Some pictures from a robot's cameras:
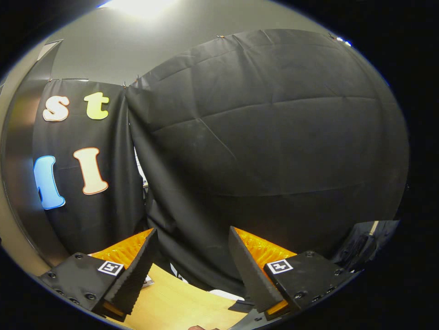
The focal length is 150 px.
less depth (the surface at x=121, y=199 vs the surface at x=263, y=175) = The surface at x=263, y=175
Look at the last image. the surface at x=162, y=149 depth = 29.0 inches
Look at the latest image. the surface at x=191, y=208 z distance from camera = 27.7 inches
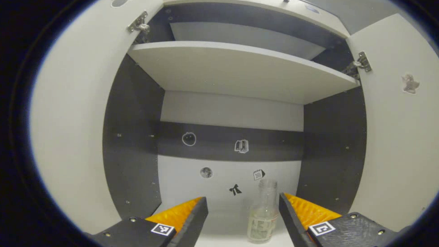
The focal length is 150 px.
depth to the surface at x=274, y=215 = 8.8 inches
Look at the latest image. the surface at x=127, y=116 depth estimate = 9.8 inches
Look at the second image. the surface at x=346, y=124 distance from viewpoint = 10.2 inches
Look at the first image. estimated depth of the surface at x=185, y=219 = 27.8 inches
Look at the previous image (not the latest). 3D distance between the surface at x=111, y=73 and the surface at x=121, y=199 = 49.2 inches
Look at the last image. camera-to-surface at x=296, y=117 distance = 18.2 inches
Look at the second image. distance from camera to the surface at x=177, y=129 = 17.4 inches
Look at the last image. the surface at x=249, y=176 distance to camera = 17.1 inches
